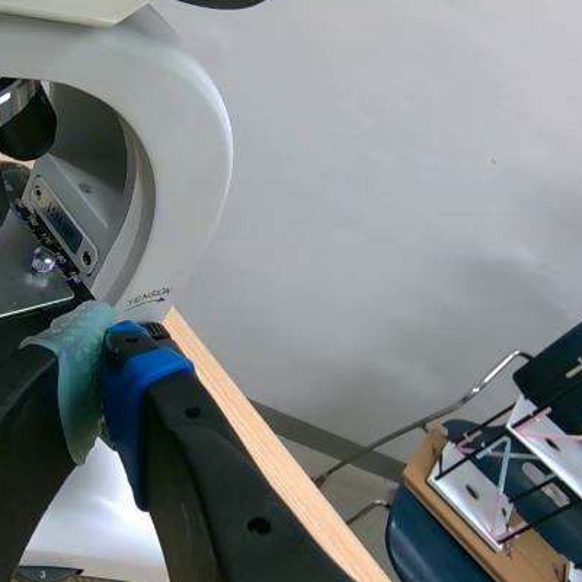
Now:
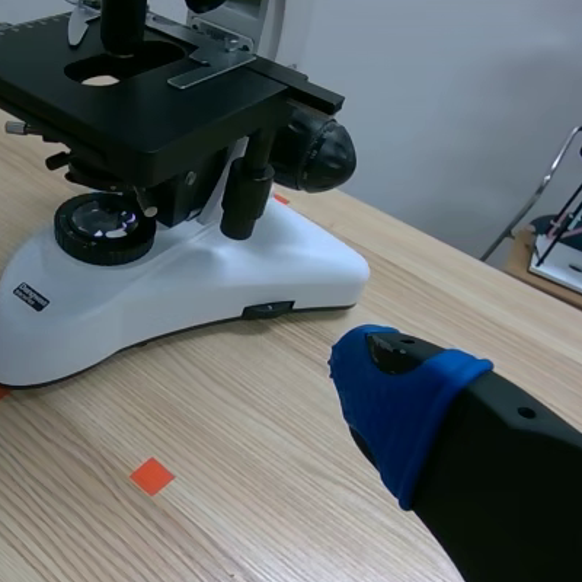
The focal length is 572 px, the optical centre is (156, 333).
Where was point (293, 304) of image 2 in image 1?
[81, 572]
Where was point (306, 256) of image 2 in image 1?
[117, 518]
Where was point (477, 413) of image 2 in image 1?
on the gripper
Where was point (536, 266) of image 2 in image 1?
[434, 479]
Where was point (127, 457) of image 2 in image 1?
out of view
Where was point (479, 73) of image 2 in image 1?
[448, 259]
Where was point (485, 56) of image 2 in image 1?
[458, 245]
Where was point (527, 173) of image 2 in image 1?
[463, 369]
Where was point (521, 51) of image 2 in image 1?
[493, 255]
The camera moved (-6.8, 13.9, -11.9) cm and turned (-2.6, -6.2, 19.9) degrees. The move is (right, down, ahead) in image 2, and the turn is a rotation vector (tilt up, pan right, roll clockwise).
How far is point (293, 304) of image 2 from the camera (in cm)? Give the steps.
Same point in image 1: (81, 572)
Lens distortion: small
With the camera's turn undone = (81, 572) rotated by (2.6, 6.2, -19.9) degrees = (222, 543)
Shift in y = 543 - 304 = 239 px
Pixels from centre = 543 - 333 = 210 px
Depth = (focal length · move down - pixels from centre · move ahead) / shift = (572 · 13.9 - 210 · (-11.9)) / 239 = (7950.8 - (-2499)) / 239 = 10449.8 / 239 = 43.7 cm
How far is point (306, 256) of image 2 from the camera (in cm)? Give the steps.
Same point in image 1: (117, 518)
Lens distortion: small
With the camera's turn undone = (117, 518) rotated by (2.6, 6.2, -19.9) degrees = (238, 483)
Shift in y = 483 - 256 = 227 px
Pixels from centre = 483 - 333 = 150 px
Depth = (focal length · move down - pixels from centre · move ahead) / shift = (572 · 13.9 - 150 · (-11.9)) / 227 = (7950.8 - (-1785)) / 227 = 9735.8 / 227 = 42.9 cm
